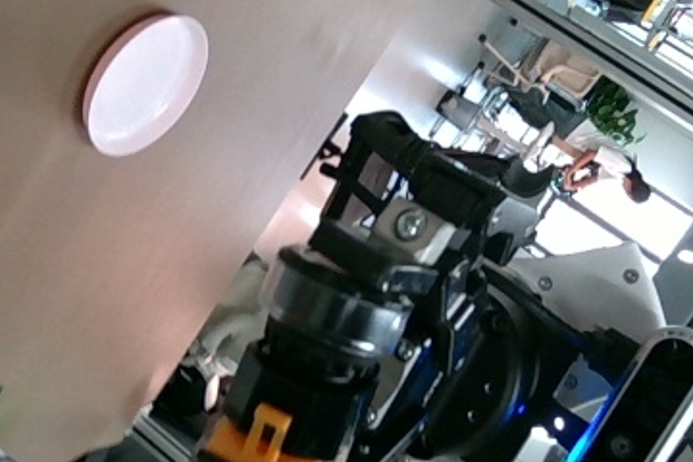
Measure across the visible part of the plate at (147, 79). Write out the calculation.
True size ≈ 18.4 cm
Opposite edges: (100, 148), (187, 17)
Apparent size = √((187 - 100)² + (148 - 17)²) = 157 px
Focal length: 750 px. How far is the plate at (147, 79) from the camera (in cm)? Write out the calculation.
Distance = focal length × true size / apparent size = 750 × 18.4 / 157 = 87.9 cm
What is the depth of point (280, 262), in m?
0.317
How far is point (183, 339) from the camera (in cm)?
158.5
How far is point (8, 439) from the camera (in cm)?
116.2
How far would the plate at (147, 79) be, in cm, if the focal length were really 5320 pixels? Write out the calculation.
Distance = focal length × true size / apparent size = 5320 × 18.4 / 157 = 623.5 cm
